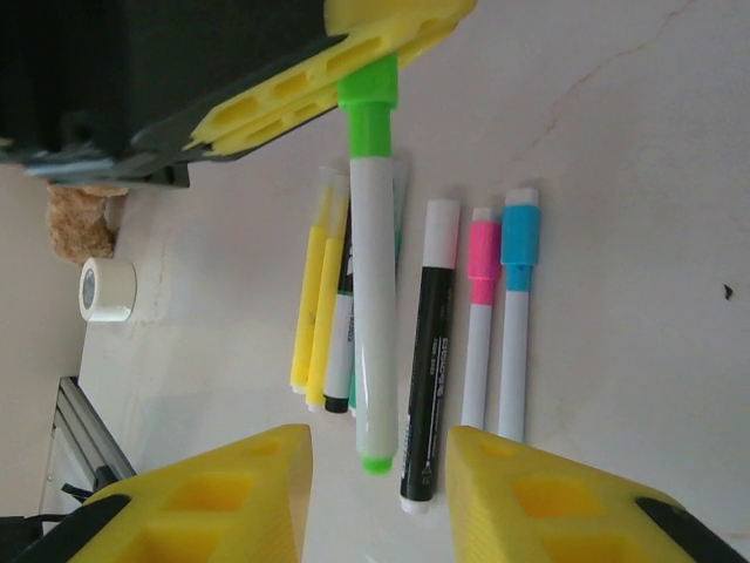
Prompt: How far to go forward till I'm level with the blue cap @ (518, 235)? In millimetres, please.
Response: 105 mm

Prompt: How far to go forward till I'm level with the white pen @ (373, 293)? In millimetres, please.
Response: 16 mm

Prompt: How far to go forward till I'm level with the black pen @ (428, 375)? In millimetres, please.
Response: 98 mm

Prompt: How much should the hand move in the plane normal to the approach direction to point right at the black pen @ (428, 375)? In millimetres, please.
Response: right 23 mm / down 59 mm

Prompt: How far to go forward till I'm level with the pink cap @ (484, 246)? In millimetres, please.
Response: 111 mm

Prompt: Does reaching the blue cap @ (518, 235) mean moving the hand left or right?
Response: right

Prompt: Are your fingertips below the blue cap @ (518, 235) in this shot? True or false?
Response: true

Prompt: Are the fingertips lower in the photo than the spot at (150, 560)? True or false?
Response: false

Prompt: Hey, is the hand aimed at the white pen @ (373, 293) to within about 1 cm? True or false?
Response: false

